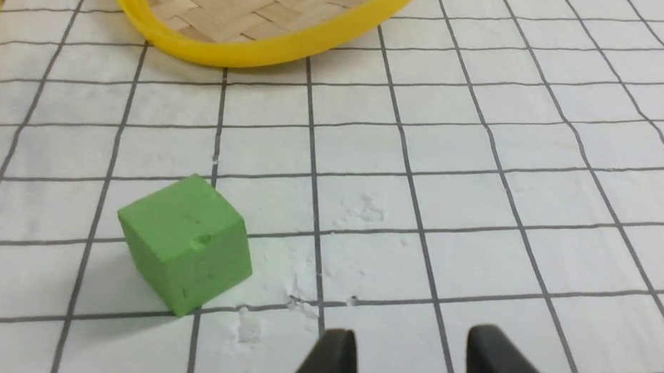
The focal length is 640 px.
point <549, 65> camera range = 15.3 inches
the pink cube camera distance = no pink cube in this image
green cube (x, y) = <186, 242>
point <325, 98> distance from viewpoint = 14.2 inches
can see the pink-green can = false
